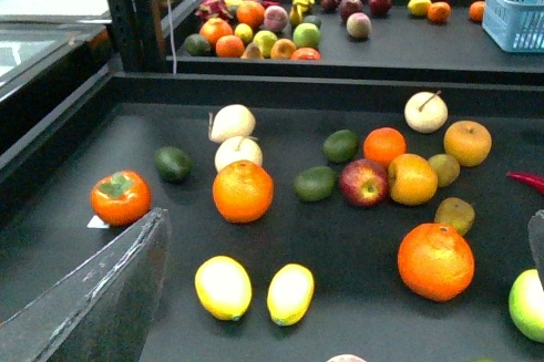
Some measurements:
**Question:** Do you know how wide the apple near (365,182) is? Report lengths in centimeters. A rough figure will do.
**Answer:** The apple near (365,182): about 8 cm.

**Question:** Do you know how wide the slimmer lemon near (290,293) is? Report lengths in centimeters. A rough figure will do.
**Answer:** The slimmer lemon near (290,293): about 6 cm.

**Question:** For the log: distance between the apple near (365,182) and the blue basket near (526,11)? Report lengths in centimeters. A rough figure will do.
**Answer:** Roughly 96 cm.

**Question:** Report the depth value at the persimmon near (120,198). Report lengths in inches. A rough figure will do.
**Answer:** Its depth is about 27 in.

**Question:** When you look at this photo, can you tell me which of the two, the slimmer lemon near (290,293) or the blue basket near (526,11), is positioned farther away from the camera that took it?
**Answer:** The blue basket is further.

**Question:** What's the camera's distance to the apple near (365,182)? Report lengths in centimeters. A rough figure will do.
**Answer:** I'd estimate 72 cm.

